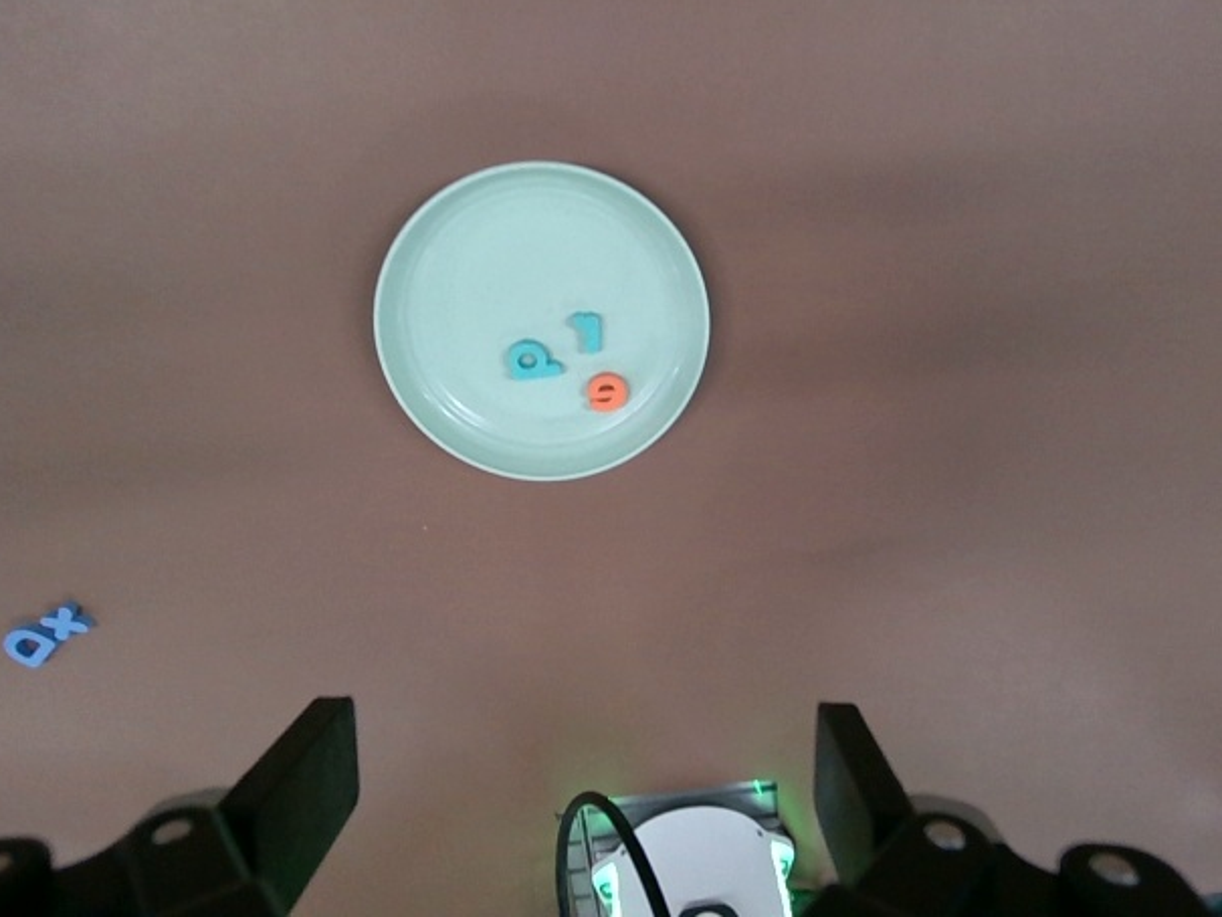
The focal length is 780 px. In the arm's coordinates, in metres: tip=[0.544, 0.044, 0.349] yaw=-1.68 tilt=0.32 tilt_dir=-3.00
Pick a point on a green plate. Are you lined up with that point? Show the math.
Green plate: at (540, 285)
Going straight down, the gripper lands at: (574, 297)
Gap right in the image ~ -0.021 m
Gap up in the image ~ 0.008 m
Image right, in the arm's axes = (cos(yaw), sin(yaw)) = (cos(-1.68), sin(-1.68)) = (-0.109, -0.994)
Image up, in the arm's axes = (-sin(yaw), cos(yaw)) = (0.994, -0.109)
Move = gap right * image right + gap up * image up = -0.021 * (-0.109, -0.994) + 0.008 * (0.994, -0.109) = (0.010, 0.020) m
New position = tip + move = (0.544, 0.044) + (0.010, 0.020) = (0.554, 0.064) m
Distance to move = sqrt(0.010**2 + 0.020**2) = 0.022 m
Lined up (within 0.02 m)? 0.022 >= 0.02, so no
